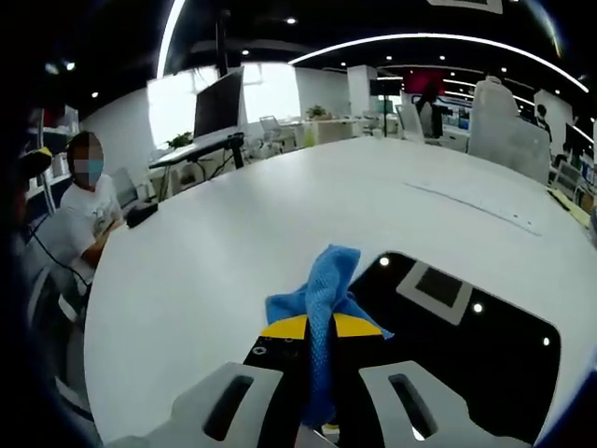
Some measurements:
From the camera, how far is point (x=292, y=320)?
9.9cm

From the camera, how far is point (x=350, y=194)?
31.2cm

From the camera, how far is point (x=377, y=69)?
442.2cm

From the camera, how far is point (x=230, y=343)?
11.9cm

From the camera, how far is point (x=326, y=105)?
515.4cm

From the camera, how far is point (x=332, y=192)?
32.4cm

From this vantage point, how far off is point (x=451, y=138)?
177.9cm

